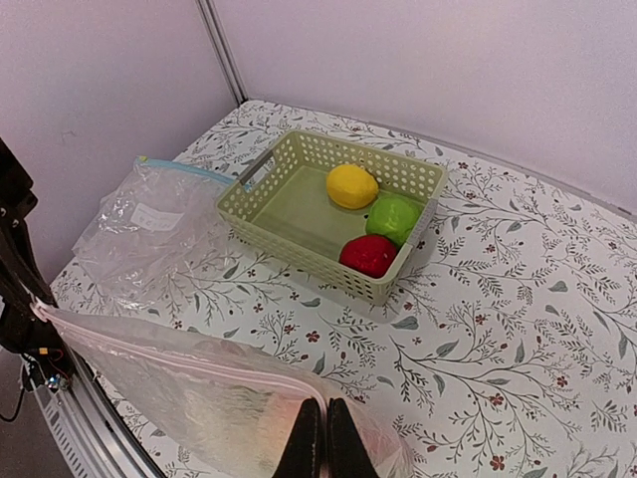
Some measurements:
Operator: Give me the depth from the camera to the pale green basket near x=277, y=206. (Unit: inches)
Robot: 22.8 in
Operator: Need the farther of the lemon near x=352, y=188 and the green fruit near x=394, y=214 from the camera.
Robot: the lemon
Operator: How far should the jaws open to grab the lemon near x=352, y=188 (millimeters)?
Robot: 79 mm
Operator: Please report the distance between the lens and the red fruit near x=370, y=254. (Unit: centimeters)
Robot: 39.9 cm
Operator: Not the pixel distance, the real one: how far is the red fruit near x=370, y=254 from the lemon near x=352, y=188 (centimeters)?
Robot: 13.8 cm
